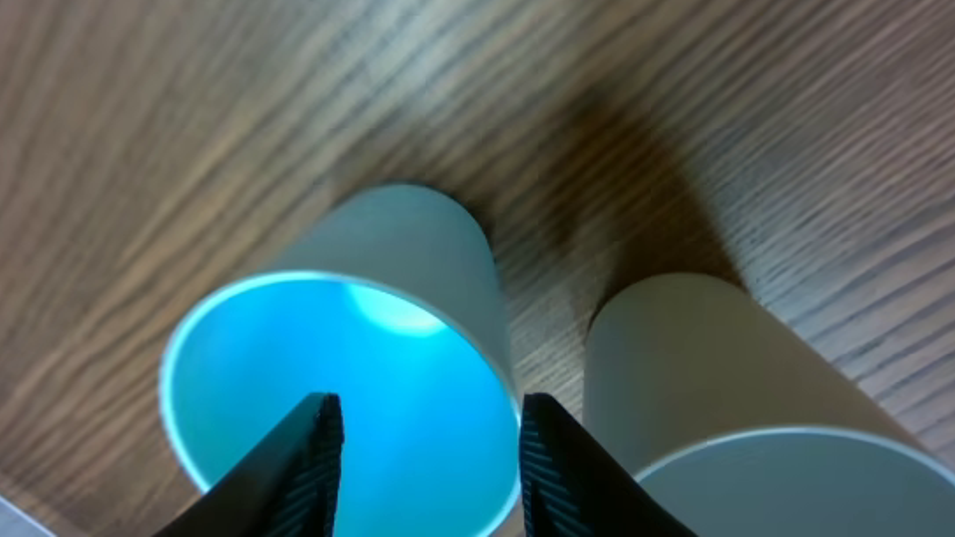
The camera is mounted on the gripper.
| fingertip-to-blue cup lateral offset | 19 millimetres to the left. |
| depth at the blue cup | 200 millimetres. |
